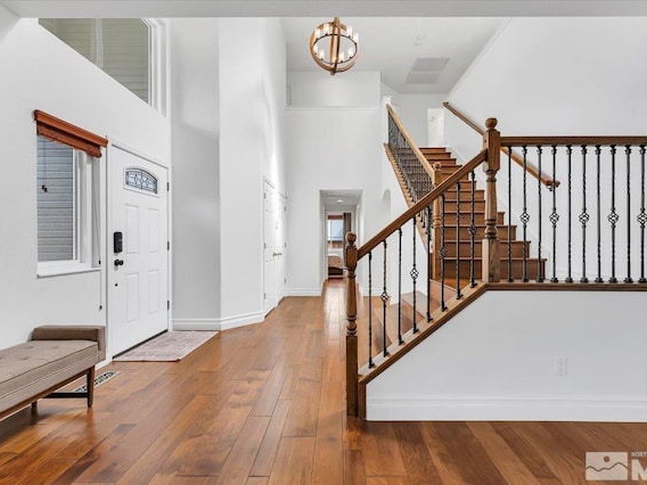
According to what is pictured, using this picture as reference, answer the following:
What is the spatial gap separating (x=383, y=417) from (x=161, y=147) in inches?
164

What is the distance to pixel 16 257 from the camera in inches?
116

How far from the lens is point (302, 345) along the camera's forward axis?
14.9 ft

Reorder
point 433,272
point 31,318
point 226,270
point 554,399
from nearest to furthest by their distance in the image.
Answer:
point 554,399 < point 31,318 < point 433,272 < point 226,270

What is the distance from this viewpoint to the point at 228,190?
17.8 feet

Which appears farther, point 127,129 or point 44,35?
point 127,129

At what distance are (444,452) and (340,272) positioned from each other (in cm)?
1155

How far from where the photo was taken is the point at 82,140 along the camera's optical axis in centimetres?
364

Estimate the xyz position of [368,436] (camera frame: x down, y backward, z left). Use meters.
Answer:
(1.16, -2.41, -0.27)

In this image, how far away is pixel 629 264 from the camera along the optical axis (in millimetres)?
2565

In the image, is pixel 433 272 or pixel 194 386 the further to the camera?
pixel 433 272

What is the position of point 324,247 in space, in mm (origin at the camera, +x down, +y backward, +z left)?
(142, -11266, -23)

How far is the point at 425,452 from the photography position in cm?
221

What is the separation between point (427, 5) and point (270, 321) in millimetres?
4466

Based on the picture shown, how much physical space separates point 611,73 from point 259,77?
4305 millimetres

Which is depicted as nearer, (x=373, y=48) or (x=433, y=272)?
(x=433, y=272)

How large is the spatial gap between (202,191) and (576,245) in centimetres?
434

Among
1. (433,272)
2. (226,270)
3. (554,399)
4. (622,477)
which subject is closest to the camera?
(622,477)

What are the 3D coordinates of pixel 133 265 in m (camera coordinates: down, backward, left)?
(0.25, -4.49, 2.06)

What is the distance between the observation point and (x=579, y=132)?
3.52 m

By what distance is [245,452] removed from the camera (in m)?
2.26

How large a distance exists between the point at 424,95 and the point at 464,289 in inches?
363

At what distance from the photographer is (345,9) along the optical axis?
275cm
